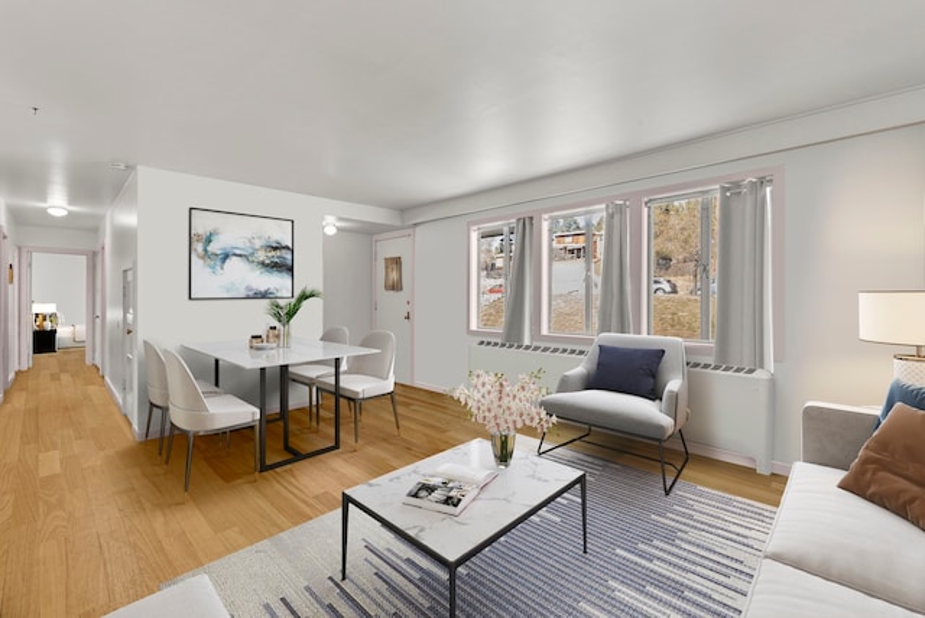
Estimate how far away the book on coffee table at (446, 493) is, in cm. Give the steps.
Opposite edges: (404, 502), (497, 474)
Real size ≈ 40.7 cm
Size in the image = √((497 - 404)² + (502 - 474)²) = 97 px
Focal length ≈ 430 px
Distance = focal length × real size / size in the image = 430 × 40.7 / 97 = 180.4 cm
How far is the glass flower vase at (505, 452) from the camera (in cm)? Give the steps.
Opposite edges: (503, 432), (503, 467)
Real size ≈ 16.6 cm
Size in the image = 467 - 432 = 35 px
Distance = focal length × real size / size in the image = 430 × 16.6 / 35 = 203.9 cm
